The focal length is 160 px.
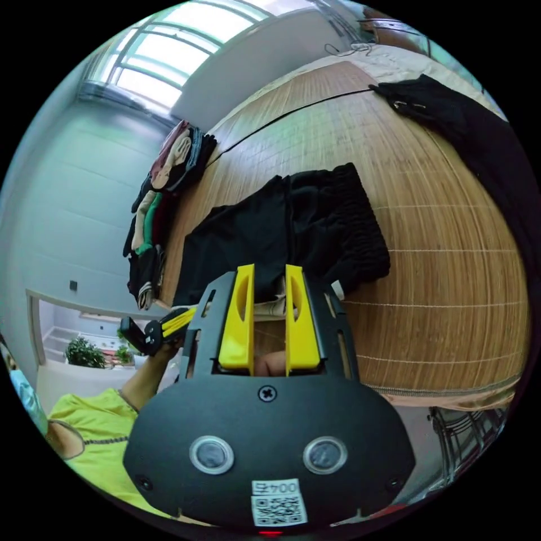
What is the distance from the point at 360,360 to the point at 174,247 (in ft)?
2.75

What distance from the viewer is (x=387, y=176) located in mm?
183

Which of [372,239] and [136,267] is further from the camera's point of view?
[136,267]

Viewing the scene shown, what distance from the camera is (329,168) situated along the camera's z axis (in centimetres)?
25.2

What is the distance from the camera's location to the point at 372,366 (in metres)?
0.15

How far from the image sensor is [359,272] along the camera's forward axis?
14.8 centimetres

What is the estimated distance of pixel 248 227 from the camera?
329mm

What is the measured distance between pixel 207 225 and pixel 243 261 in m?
0.22

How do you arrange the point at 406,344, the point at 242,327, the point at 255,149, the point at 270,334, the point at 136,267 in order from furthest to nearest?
1. the point at 136,267
2. the point at 255,149
3. the point at 270,334
4. the point at 406,344
5. the point at 242,327

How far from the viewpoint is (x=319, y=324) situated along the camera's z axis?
0.245 feet

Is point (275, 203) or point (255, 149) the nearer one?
point (275, 203)

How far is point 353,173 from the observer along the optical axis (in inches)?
6.44

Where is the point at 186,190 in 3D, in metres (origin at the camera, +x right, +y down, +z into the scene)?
(-0.544, -0.536, 0.822)

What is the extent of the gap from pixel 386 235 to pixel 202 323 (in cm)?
23.0

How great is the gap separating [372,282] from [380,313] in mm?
41

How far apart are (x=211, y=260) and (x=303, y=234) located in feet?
0.93

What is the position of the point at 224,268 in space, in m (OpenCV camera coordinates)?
(-0.113, -0.016, 0.355)

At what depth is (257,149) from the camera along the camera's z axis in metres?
0.43

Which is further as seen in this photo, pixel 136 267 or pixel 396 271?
pixel 136 267

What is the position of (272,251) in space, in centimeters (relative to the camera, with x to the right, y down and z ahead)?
(-0.1, -4.2, 27.1)

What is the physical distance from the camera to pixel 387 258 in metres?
0.13

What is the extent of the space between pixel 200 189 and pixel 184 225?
192 mm

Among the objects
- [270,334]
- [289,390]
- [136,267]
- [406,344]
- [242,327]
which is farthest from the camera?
[136,267]
